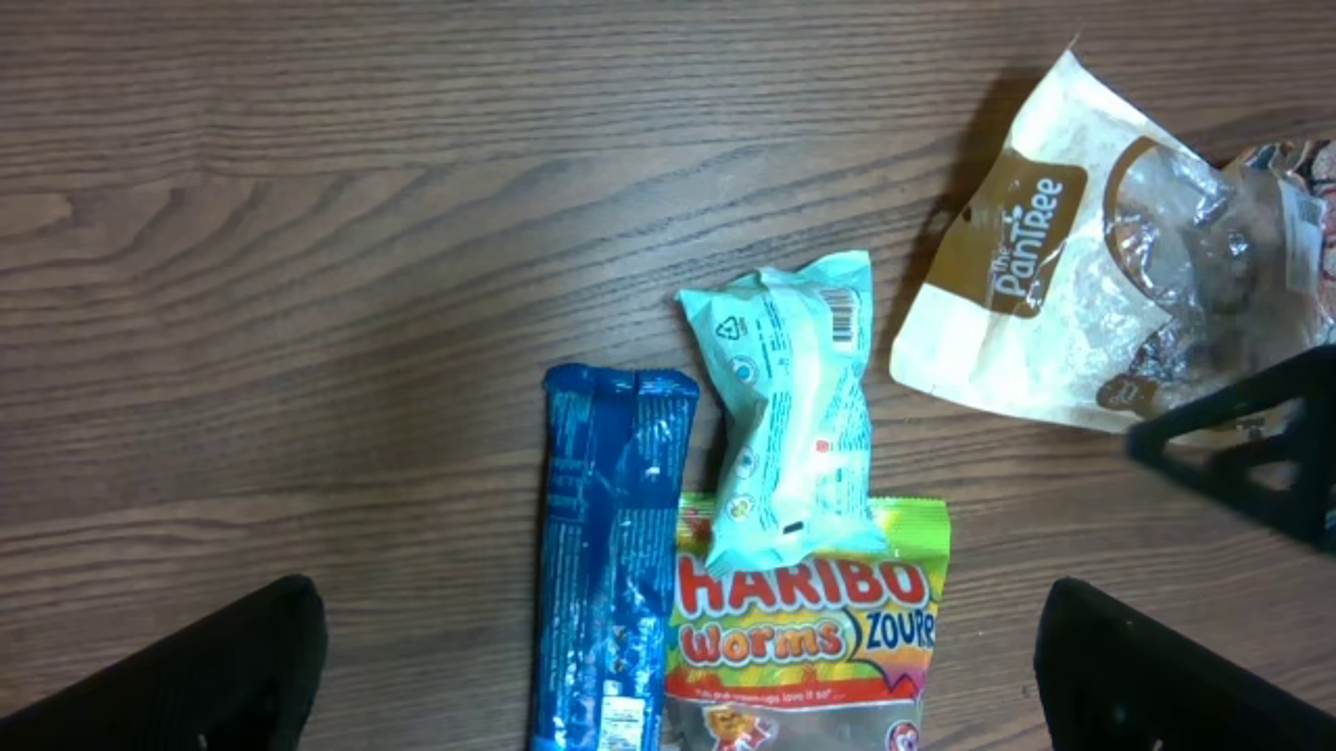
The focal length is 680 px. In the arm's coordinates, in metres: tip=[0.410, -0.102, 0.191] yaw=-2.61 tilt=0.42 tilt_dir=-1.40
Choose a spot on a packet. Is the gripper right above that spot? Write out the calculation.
Packet: pixel (781, 324)
Going straight down, the gripper lands at: (598, 433)
Offset right in the image: about 0.069 m
Offset up in the image: about 0.043 m
Image right, in the arm's axes = (cos(yaw), sin(yaw)) = (cos(-2.61), sin(-2.61)) = (-0.862, -0.507)
Image up, in the arm's axes = (-sin(yaw), cos(yaw)) = (0.507, -0.862)
Move = offset right * image right + offset up * image up = 0.069 * (-0.862, -0.507) + 0.043 * (0.507, -0.862) = (-0.038, -0.072) m
New position = tip + move = (0.410, -0.102) + (-0.038, -0.072) = (0.372, -0.174) m
Distance to move = sqrt((-0.038)^2 + (-0.072)^2) = 0.081 m
Lined up (within 0.02 m)? 0.081 >= 0.02, so no
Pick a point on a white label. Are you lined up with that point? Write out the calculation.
White label: pixel (1301, 207)
Going straight down, the gripper lands at: (598, 433)
Offset right in the image: about 0.287 m
Offset up in the image: about 0.094 m
Image right, in the arm's axes = (cos(yaw), sin(yaw)) = (cos(-2.61), sin(-2.61)) = (-0.862, -0.507)
Image up, in the arm's axes = (-sin(yaw), cos(yaw)) = (0.507, -0.862)
Move = offset right * image right + offset up * image up = 0.287 * (-0.862, -0.507) + 0.094 * (0.507, -0.862) = (-0.200, -0.227) m
New position = tip + move = (0.410, -0.102) + (-0.200, -0.227) = (0.210, -0.329) m
Distance to move = sqrt((-0.200)^2 + (-0.227)^2) = 0.303 m
Lined up (within 0.02 m)? 0.303 >= 0.02, so no
